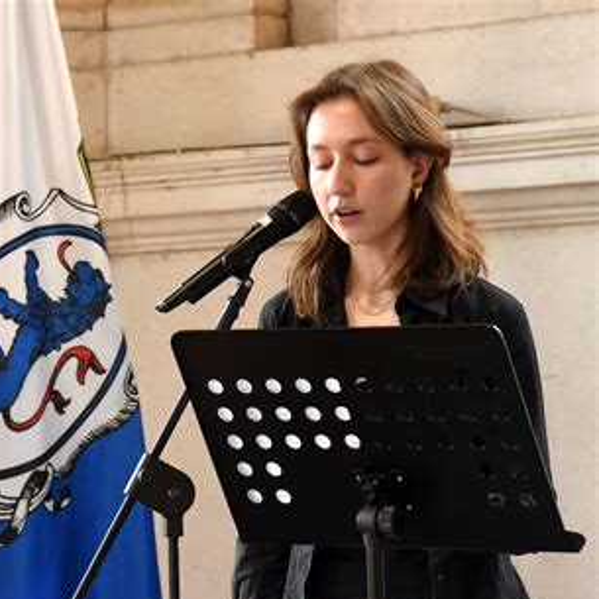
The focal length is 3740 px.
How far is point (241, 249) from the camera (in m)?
5.754
